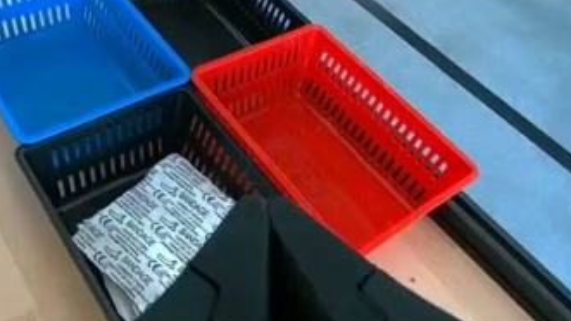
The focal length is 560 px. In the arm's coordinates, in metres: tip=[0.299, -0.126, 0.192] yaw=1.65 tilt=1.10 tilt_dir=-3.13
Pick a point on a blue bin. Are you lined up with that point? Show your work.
Blue bin: pixel (69, 54)
Going straight down, the gripper lands: below the picture
Gap right in the picture: about -0.096 m
Gap up in the picture: about 0.265 m
Picture right, in the arm's axes = (cos(yaw), sin(yaw)) = (cos(1.65), sin(1.65)) = (-0.079, 0.997)
Picture up, in the arm's axes = (-sin(yaw), cos(yaw)) = (-0.997, -0.079)
Move = gap right * picture right + gap up * picture up = -0.096 * (-0.079, 0.997) + 0.265 * (-0.997, -0.079) = (-0.257, -0.117) m
Target = tip + move = (0.299, -0.126) + (-0.257, -0.117) = (0.042, -0.243) m
Length of the move = sqrt((-0.257)^2 + (-0.117)^2) = 0.282 m
Lined up (within 0.02 m)? 0.282 >= 0.02, so no
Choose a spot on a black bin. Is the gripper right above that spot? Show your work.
Black bin: pixel (211, 6)
Going straight down, the gripper lands: below the picture
Gap right in the picture: about 0.011 m
Gap up in the picture: about 0.345 m
Picture right, in the arm's axes = (cos(yaw), sin(yaw)) = (cos(1.65), sin(1.65)) = (-0.079, 0.997)
Picture up, in the arm's axes = (-sin(yaw), cos(yaw)) = (-0.997, -0.079)
Move = gap right * picture right + gap up * picture up = 0.011 * (-0.079, 0.997) + 0.345 * (-0.997, -0.079) = (-0.345, -0.016) m
Target = tip + move = (0.299, -0.126) + (-0.345, -0.016) = (-0.046, -0.142) m
Length of the move = sqrt((-0.345)^2 + (-0.016)^2) = 0.345 m
Lined up (within 0.02 m)? 0.345 >= 0.02, so no
